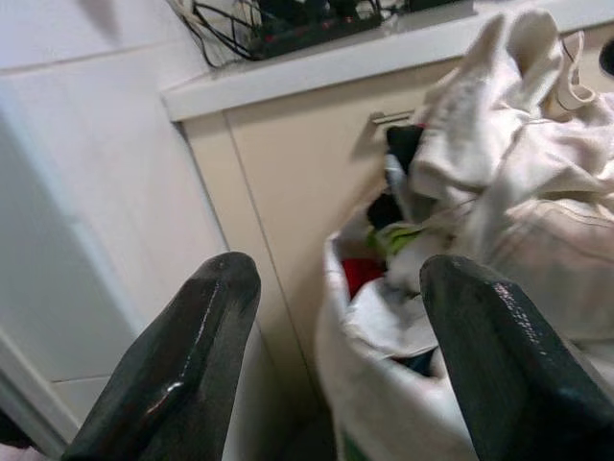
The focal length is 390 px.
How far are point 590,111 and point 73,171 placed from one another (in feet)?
1.240

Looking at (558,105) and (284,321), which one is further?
(284,321)

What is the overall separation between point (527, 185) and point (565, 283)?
5.9cm

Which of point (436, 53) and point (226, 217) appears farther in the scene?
point (226, 217)

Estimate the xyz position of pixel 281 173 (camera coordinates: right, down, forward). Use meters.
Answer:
(-0.038, -0.081, 0.522)

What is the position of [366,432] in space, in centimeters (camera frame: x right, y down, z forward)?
(4.3, 14.9, 29.4)

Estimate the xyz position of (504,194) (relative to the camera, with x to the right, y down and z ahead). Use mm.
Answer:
(116, -24, 231)

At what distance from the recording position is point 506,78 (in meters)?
0.268

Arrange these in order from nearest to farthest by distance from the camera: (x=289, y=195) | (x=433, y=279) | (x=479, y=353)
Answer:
(x=479, y=353)
(x=433, y=279)
(x=289, y=195)

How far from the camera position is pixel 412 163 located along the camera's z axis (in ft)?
0.946

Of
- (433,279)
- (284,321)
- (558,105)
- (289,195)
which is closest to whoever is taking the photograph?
(433,279)

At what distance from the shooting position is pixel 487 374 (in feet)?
0.229

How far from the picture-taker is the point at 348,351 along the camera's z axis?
27.9 cm

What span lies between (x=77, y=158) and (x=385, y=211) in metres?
0.254

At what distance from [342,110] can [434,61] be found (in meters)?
0.117

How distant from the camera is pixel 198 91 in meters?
0.464

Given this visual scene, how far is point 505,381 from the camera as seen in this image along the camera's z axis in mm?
64

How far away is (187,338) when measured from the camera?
0.064m

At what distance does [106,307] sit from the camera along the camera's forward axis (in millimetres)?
336

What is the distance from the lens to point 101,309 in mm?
336

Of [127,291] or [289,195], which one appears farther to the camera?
[289,195]

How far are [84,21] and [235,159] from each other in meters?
0.224

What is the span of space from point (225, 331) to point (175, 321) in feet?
0.033
